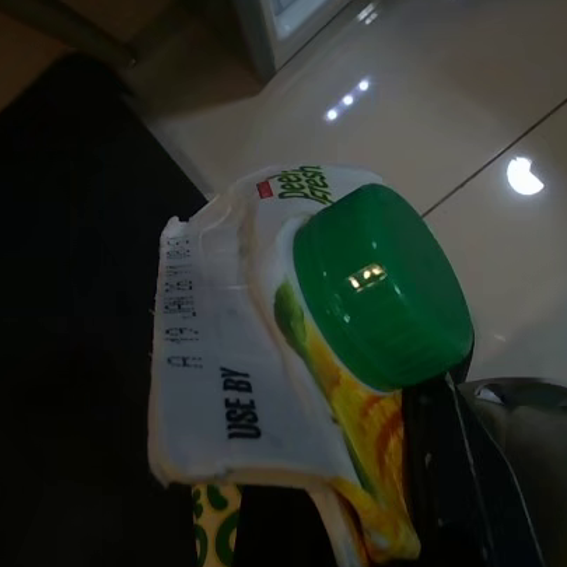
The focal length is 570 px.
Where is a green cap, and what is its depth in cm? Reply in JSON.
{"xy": [380, 287], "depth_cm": 6.8}
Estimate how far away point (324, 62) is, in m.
0.660
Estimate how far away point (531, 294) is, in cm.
67.2
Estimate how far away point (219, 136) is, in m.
0.676
